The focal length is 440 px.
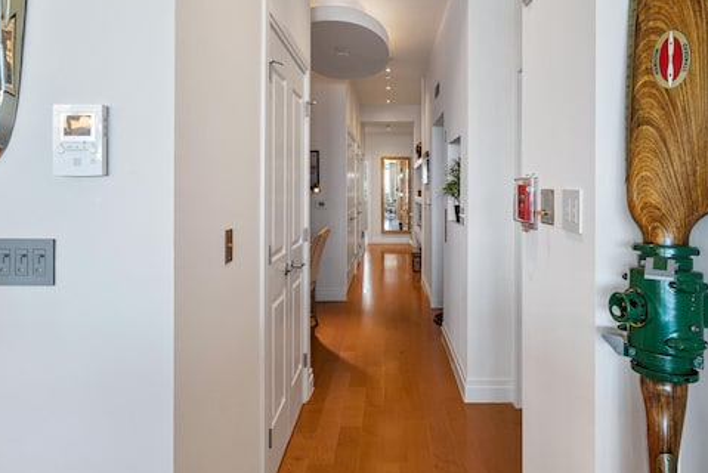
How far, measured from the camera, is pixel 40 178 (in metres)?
1.17

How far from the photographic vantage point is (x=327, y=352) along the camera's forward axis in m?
3.93

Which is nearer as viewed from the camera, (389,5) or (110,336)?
(110,336)

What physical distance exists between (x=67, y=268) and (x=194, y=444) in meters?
0.59

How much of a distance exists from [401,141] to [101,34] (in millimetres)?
10995

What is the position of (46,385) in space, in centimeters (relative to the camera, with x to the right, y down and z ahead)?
(-78, 37, 122)

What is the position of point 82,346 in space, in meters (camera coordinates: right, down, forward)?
(-0.69, 0.28, 1.20)

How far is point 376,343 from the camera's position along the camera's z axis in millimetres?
4133

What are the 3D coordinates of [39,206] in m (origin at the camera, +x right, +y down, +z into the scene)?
(-0.79, -0.08, 1.18)

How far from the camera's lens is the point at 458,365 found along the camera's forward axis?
3.30 m

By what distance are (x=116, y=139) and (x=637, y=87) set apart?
4.15 feet

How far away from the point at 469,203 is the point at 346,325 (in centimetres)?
227

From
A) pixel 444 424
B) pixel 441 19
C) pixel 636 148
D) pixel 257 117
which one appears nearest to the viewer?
pixel 636 148

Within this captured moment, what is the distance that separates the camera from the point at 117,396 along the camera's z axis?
3.93 feet

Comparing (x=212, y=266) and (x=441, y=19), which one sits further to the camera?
(x=441, y=19)

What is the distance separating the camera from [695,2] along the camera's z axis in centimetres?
82

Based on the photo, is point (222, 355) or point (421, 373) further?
point (421, 373)

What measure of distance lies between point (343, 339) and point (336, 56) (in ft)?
8.71

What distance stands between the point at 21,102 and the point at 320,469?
200 cm

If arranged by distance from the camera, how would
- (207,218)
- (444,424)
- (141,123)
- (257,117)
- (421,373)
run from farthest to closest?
1. (421,373)
2. (444,424)
3. (257,117)
4. (207,218)
5. (141,123)

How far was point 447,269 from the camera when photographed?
4.18 meters

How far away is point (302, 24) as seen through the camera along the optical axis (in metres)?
2.68

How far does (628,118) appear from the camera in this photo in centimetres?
100
